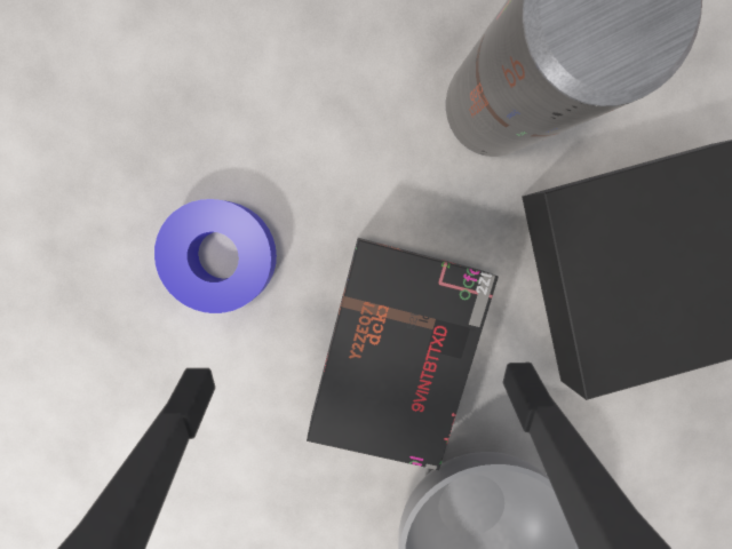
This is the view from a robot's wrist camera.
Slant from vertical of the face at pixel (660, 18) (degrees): 90
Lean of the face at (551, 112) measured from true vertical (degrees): 0
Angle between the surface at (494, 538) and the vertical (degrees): 64
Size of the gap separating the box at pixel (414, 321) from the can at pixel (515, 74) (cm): 7
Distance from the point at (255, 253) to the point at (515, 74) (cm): 17
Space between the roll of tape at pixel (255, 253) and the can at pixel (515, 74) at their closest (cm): 14
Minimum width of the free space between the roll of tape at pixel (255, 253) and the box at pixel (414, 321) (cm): 5
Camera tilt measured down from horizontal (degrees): 82
